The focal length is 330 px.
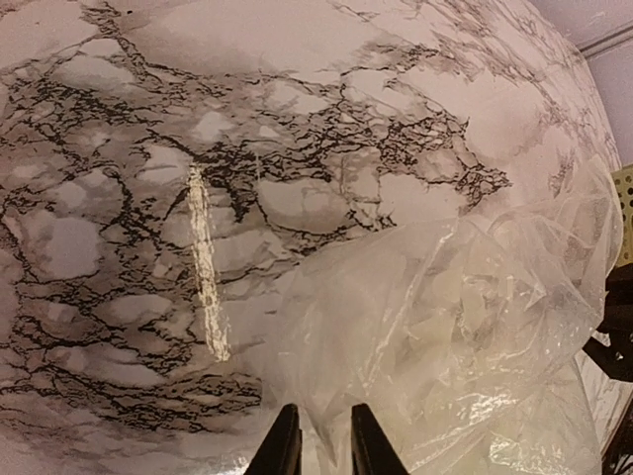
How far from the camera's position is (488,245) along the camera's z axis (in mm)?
183

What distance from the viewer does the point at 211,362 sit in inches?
4.25

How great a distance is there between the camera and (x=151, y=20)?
11.0 centimetres

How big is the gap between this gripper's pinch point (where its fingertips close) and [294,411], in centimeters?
1.2

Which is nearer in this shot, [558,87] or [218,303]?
[218,303]

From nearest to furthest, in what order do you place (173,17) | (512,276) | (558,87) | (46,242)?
(46,242) < (173,17) < (512,276) < (558,87)

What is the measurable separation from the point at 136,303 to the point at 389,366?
0.10 m

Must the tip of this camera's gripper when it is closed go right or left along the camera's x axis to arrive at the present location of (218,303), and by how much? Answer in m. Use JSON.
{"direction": "left", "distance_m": 0.038}

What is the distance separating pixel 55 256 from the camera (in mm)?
87

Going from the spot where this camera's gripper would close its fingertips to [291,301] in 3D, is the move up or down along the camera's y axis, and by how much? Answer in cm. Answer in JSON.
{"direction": "up", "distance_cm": 3.1}

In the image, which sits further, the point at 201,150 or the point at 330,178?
the point at 330,178

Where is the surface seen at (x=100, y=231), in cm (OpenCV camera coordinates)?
(-7.5, -0.4, 9.6)

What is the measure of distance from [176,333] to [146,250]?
0.03m

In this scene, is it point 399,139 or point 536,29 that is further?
point 536,29

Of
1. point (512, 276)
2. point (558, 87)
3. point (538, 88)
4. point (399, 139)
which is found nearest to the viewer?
point (399, 139)

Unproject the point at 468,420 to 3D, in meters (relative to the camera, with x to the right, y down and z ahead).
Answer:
(0.079, 0.096, 0.153)

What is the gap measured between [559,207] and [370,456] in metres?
0.29

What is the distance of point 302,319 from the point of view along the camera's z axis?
0.413ft

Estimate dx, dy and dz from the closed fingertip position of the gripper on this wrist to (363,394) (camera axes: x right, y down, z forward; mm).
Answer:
(16, 10, 38)

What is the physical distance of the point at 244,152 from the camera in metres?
0.12

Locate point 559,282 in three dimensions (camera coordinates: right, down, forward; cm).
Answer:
(18.2, 3.0, 21.2)

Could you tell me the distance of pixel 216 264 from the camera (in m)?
0.11

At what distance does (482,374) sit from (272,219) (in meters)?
0.14

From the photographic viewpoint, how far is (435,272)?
0.16 m

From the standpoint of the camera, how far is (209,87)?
12.0cm

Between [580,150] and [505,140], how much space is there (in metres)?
0.21

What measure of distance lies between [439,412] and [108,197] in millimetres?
172
